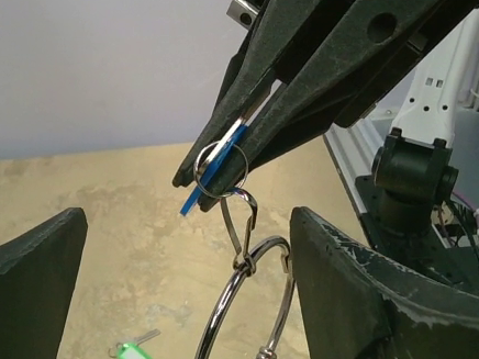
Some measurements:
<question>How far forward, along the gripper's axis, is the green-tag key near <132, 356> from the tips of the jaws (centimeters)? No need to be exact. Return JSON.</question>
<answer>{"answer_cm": 6}</answer>
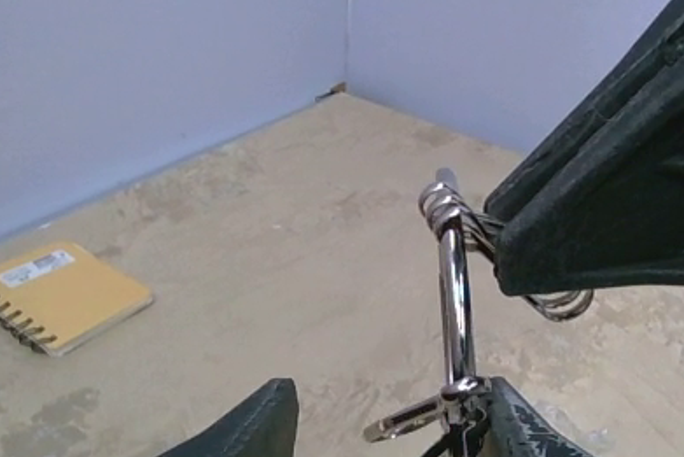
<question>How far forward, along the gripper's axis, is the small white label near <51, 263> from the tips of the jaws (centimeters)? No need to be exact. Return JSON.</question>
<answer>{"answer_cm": 26}</answer>
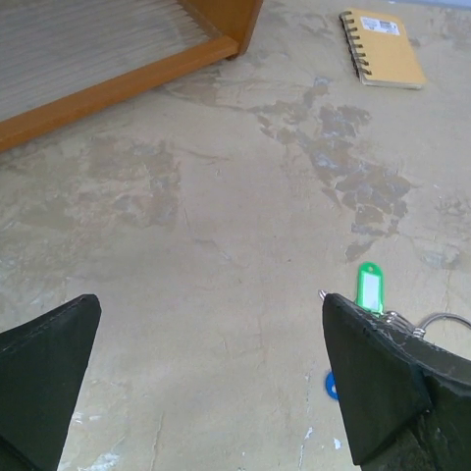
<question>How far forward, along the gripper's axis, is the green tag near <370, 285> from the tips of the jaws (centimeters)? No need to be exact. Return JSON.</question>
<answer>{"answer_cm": 10}</answer>
